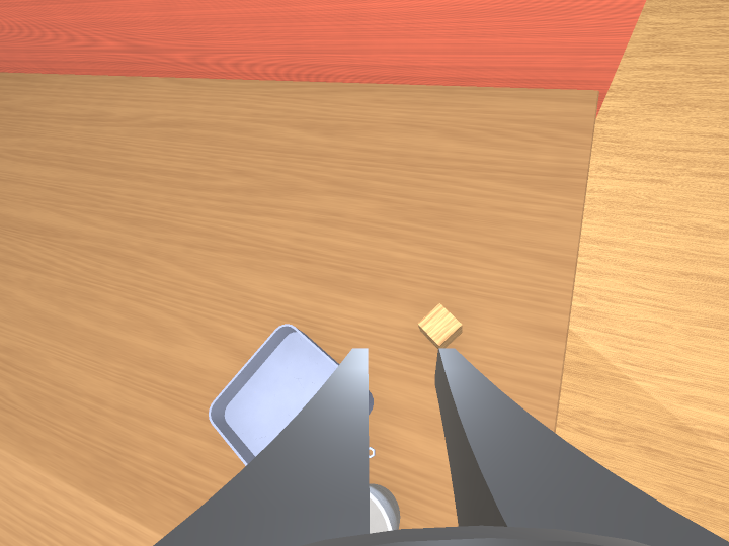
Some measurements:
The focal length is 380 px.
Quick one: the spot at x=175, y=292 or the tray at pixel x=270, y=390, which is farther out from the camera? The spot at x=175, y=292
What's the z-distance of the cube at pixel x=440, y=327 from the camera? 411 mm
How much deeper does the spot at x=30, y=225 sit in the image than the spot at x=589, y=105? 173 mm
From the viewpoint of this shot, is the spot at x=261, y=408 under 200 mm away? No
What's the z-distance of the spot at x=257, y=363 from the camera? 465 mm
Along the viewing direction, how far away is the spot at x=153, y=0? 604 mm
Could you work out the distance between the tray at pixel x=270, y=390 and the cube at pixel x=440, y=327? 219 mm
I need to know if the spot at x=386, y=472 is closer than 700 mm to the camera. Yes
